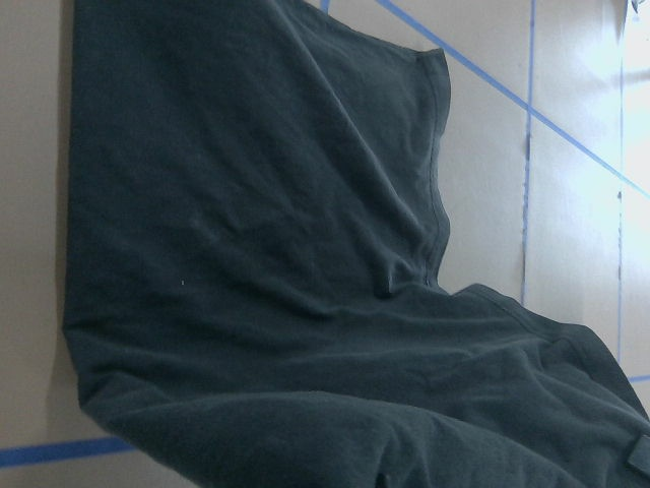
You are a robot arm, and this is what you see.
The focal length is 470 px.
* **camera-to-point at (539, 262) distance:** 685 mm
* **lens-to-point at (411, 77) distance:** 492 mm
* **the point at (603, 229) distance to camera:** 867 mm
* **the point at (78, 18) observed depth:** 276 mm
